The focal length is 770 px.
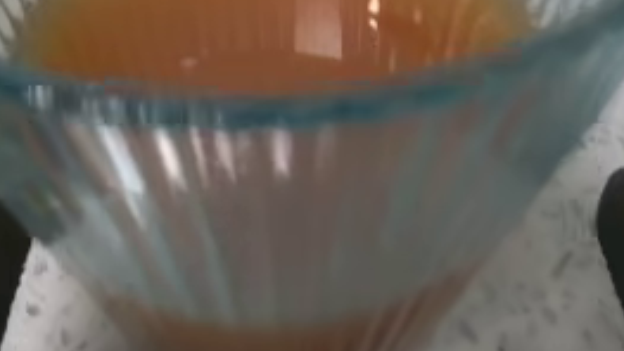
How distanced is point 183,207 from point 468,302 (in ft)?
0.34

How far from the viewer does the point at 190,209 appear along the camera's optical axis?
0.06m

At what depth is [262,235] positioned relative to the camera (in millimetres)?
66

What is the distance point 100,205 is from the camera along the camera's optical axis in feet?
0.21

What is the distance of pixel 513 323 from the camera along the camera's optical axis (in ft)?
0.50

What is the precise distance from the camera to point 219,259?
0.234 ft

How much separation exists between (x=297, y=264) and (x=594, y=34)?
0.03 m

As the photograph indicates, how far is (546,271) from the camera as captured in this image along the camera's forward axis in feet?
0.52

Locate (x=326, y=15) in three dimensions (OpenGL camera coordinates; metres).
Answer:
(0.002, 0.027, -0.132)

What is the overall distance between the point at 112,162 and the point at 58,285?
0.10m

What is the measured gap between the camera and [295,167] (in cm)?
5.6

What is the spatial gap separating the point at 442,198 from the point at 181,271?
0.086ft

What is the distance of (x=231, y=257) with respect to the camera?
7.1 centimetres

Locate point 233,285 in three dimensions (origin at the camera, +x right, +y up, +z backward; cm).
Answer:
(-0.8, -1.1, -7.7)

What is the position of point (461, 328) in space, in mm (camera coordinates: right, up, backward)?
(29, -30, -151)

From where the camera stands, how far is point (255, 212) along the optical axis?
0.205ft
